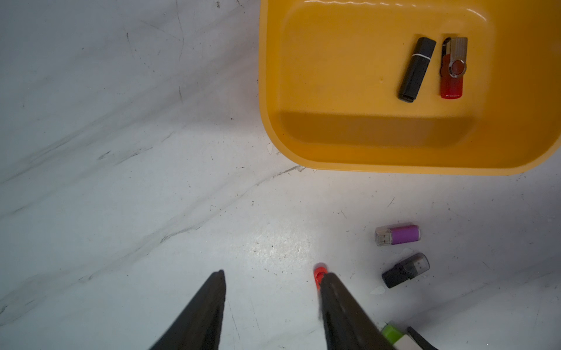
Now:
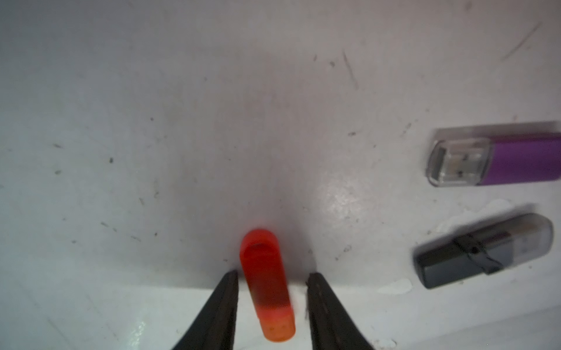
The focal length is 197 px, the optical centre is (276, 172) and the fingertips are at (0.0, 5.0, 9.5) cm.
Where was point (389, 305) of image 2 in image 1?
[377, 300]
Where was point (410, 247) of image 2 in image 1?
[378, 270]
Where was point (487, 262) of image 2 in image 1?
[407, 273]
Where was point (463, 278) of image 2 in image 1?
[402, 282]
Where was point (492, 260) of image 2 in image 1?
[409, 272]
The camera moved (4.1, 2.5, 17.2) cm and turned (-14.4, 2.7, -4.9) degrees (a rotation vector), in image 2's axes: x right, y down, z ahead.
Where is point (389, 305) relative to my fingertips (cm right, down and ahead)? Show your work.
Match in image 1: (377, 300)
Lens distortion: small, but non-square pixels can throw off triangulation
Depth by eye ≈ 10.6 cm
Right of the camera ≈ 6.1 cm
Down from the camera ≈ 6.7 cm
From the fingertips = (right, down, depth) − fingertips = (6.1, 6.7, 10.6) − (0.0, 5.0, 9.5) = (6.1, 1.7, 1.1) cm
Would closing now pinch that exact spot? no
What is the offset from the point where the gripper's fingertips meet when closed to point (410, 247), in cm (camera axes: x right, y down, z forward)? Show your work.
Match in image 1: (378, 270)
Lens distortion: small
Corrected for the turn = (378, 270) rotated by (14.4, -2.7, 4.9) degrees = (352, 220)
Parallax in x = 352 − 410 = -58 px
Pixels from centre = 352 − 276 = 76 px
Depth = (focal length × move right − pixels from centre × move ahead) / parallax = (197 × 4.1 − 76 × 17.2) / (-58) = (807.7 − 1307.2) / (-58) = -499.5 / (-58) = 8.6 cm
Right of the camera ≈ 5.9 cm
Down from the camera ≈ 3.1 cm
From the fingertips = (right, down, depth) − fingertips = (5.9, 3.1, 8.6) − (0.0, 5.0, 9.5) = (5.9, -1.9, -0.9) cm
Would closing now pinch that exact spot? no
